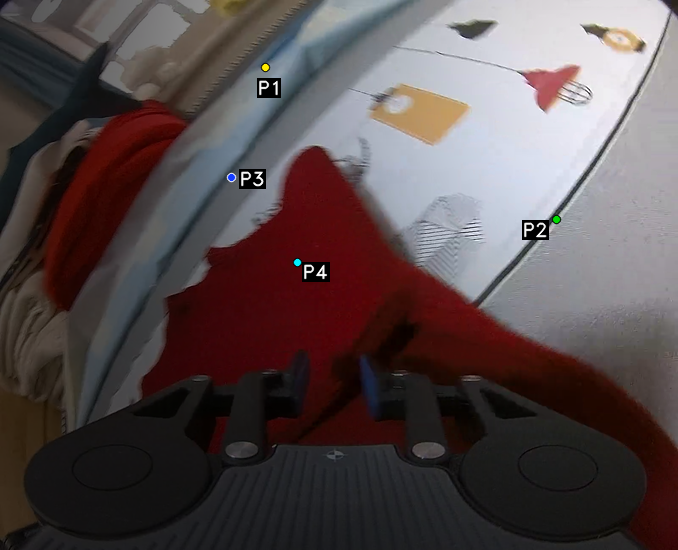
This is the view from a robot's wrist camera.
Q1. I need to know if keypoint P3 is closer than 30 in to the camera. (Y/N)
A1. Y

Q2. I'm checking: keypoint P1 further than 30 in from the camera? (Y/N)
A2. N

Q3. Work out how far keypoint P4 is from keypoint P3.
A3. The segment joining keypoint P4 and keypoint P3 has a length of 12.9 in.

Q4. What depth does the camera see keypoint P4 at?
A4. The depth of keypoint P4 is 9.5 in.

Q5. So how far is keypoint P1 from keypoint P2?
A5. Between keypoint P1 and keypoint P2, the distance is 26.1 in.

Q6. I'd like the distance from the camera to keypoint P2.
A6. The camera is separated from keypoint P2 by 6.6 in.

